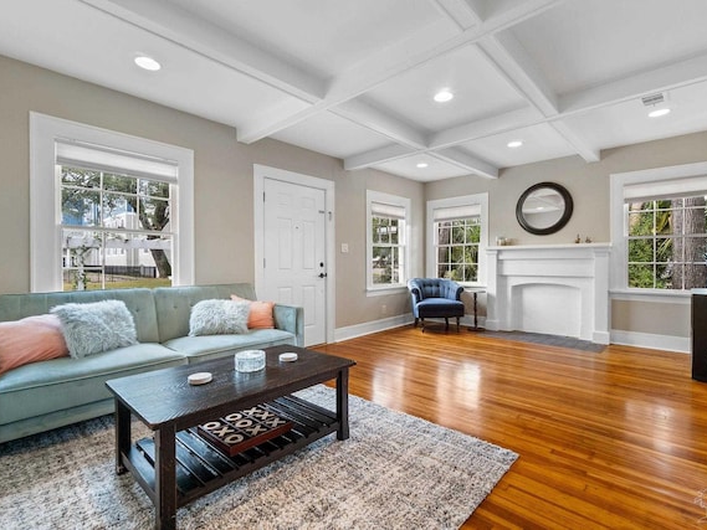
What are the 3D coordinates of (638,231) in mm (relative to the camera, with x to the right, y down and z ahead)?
(3583, -422, 4486)

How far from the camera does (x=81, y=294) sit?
2840 millimetres

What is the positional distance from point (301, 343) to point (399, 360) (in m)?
1.18

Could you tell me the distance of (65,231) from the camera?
2.94 metres

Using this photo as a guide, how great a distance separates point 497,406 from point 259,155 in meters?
3.39

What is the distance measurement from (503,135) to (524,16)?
2.42 metres

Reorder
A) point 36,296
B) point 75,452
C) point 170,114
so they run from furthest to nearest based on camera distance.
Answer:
point 170,114 > point 36,296 > point 75,452

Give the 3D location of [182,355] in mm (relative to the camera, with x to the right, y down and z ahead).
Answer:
(-1198, 637, 2627)

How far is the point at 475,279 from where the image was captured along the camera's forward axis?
19.6 feet

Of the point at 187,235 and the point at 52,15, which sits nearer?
the point at 52,15

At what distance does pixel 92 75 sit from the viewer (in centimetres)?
285

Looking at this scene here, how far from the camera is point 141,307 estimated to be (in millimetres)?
3029

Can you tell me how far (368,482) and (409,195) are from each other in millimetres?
4953

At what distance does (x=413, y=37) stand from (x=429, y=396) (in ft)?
8.36

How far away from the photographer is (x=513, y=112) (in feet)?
11.0

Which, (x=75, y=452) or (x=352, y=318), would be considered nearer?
(x=75, y=452)

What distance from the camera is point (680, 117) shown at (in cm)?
351

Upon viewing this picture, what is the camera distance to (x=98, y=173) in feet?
10.2

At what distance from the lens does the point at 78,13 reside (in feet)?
7.09

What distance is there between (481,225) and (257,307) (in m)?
3.87

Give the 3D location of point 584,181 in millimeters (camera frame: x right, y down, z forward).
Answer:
(3065, -1101, 4748)

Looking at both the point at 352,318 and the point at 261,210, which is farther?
the point at 352,318

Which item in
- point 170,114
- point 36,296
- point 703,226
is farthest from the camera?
point 703,226
